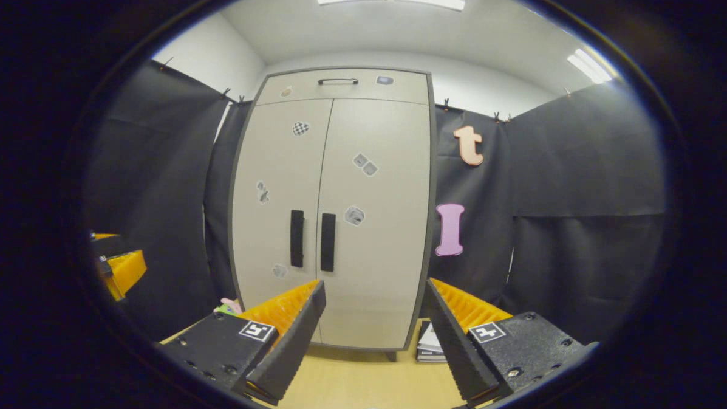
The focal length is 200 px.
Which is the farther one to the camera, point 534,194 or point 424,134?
point 534,194

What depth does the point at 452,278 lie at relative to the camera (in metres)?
0.923

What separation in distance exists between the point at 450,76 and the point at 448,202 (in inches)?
46.26

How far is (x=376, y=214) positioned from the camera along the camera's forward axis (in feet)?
1.414

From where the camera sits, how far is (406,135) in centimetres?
43.6

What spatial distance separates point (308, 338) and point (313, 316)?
21mm

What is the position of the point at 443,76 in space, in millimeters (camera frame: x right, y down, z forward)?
(600, -1130, 1105)

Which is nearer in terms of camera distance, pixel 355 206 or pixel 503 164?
pixel 355 206

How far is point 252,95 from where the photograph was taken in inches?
40.79

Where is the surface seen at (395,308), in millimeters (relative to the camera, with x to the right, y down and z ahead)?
(77, 297, 423)

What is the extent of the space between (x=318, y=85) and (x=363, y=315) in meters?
0.734

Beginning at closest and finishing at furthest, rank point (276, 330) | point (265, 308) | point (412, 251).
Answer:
point (276, 330)
point (265, 308)
point (412, 251)

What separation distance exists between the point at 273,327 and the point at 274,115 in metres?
0.561

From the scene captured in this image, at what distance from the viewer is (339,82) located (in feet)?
1.512

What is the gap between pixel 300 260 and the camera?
1.330ft

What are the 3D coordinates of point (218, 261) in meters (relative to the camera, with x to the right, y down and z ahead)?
(-0.881, 0.381, 0.890)

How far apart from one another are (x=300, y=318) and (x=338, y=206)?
353 millimetres

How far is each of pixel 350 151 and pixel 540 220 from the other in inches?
40.31

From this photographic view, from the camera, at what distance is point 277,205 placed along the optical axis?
0.441 m

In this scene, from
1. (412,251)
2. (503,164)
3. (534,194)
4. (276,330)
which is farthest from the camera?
(503,164)

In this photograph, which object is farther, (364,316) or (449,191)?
(449,191)

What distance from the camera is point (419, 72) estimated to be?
0.454 m

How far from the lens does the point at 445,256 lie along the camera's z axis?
934 millimetres
